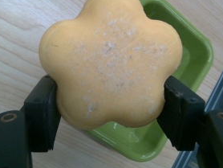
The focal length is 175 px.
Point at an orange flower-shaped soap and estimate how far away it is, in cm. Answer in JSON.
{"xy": [111, 59], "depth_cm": 7.0}
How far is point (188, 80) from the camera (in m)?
0.166
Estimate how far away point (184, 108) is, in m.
0.069
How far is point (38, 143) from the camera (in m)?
0.069
